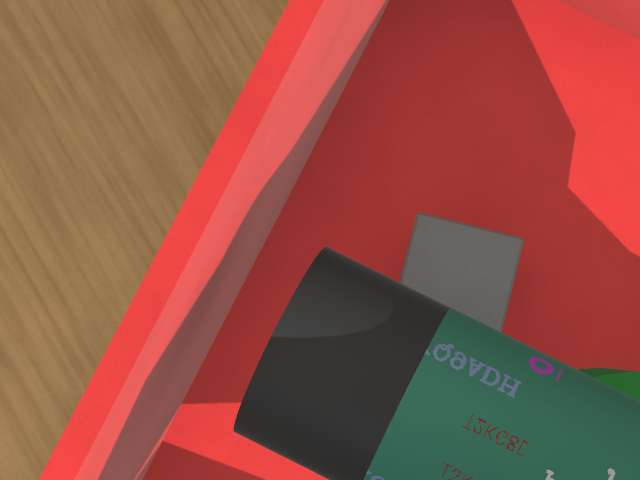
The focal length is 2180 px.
distance the cube at (463, 267) to point (373, 348) - 9.5 centimeters.
the cube at (463, 267) depth estimate - 68.8 centimeters.
depth order point (496, 64) vs point (421, 352) - farther - Point (496, 64).
distance between point (399, 474) and point (542, 347) - 13.1 centimeters.
point (542, 347) depth beyond point (374, 294) - 10.8 centimeters.
Euclidean point (496, 64)–point (328, 25) - 14.4 centimeters.
